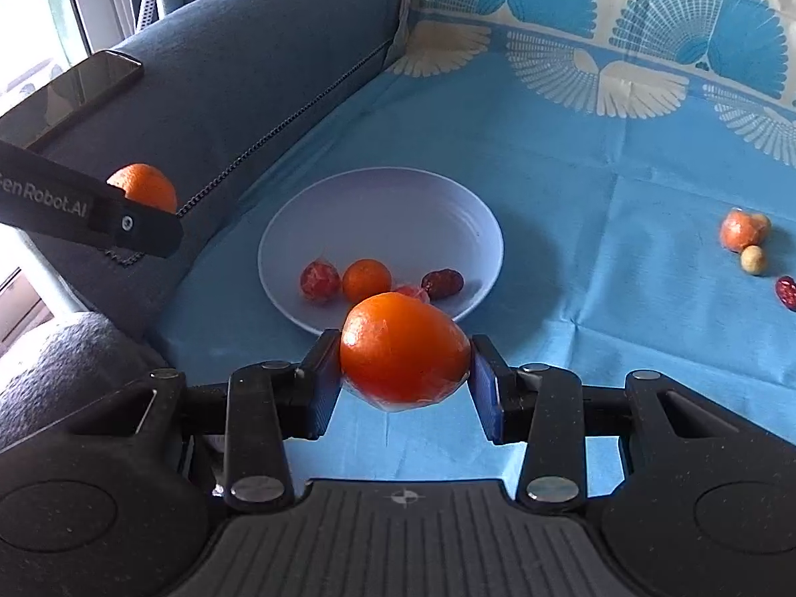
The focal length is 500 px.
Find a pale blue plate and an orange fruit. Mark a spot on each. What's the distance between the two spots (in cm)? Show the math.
Pale blue plate: pixel (412, 220), depth ≈ 44.3 cm
Orange fruit: pixel (405, 353), depth ≈ 12.3 cm
Difference across the image ≈ 3.7 cm
Depth difference = 44.3 - 12.3 = 32.0 cm
Straight-line distance = √(difference across the image² + depth difference²) = √(3.7² + 32.0²) = 32.2 cm
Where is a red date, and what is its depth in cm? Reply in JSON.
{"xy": [442, 284], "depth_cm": 37.7}
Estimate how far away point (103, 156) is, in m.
0.34
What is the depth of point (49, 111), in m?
0.33
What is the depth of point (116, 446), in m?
0.06
